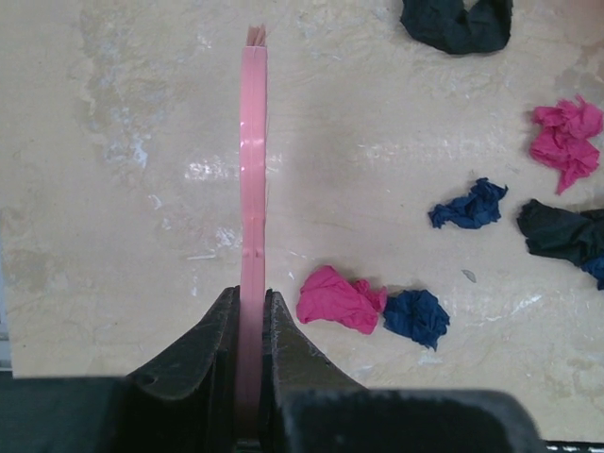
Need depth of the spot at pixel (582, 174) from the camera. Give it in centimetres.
32 centimetres
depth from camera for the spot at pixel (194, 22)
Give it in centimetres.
34 centimetres
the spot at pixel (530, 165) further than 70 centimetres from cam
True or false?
False
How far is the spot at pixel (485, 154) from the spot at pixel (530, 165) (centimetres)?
4 centimetres
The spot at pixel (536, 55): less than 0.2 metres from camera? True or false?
False
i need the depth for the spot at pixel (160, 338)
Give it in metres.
0.37 metres
